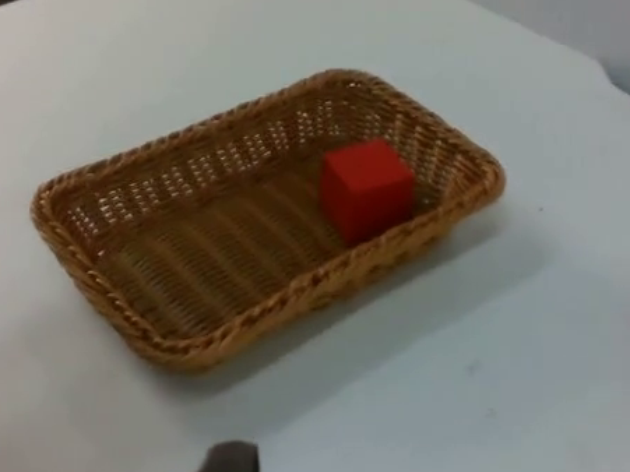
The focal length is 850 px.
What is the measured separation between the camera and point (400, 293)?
0.60 metres

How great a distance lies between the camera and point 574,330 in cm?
57.5

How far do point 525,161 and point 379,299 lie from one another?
8.24 inches

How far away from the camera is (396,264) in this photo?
1.978ft

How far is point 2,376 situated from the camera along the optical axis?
0.54 meters

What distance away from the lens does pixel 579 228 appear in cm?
65.5

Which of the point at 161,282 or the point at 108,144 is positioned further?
the point at 108,144

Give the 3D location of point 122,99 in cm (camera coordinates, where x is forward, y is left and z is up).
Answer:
(77.7, 17.5, 12.4)

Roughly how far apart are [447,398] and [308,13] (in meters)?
0.51

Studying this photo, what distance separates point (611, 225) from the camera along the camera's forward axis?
0.66m

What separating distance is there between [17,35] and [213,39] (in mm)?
196

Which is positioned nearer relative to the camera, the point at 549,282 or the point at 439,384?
the point at 439,384

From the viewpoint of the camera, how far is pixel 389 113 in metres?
0.67

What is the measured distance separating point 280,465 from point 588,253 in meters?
0.29

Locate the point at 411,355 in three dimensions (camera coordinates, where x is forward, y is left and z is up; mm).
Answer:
(555, -63, -78)

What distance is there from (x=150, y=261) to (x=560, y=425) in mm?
293

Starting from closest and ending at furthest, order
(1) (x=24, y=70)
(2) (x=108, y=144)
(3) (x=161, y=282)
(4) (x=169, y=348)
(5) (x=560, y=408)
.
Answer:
(4) (x=169, y=348) < (5) (x=560, y=408) < (3) (x=161, y=282) < (2) (x=108, y=144) < (1) (x=24, y=70)

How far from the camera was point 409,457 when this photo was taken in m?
0.50

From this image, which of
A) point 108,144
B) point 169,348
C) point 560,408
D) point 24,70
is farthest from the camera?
point 24,70

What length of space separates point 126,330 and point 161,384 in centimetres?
6.1

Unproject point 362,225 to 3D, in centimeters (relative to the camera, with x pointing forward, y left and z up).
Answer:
(59.8, -3.3, 0.7)

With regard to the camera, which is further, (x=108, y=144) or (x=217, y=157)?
(x=108, y=144)

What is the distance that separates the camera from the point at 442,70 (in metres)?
0.82
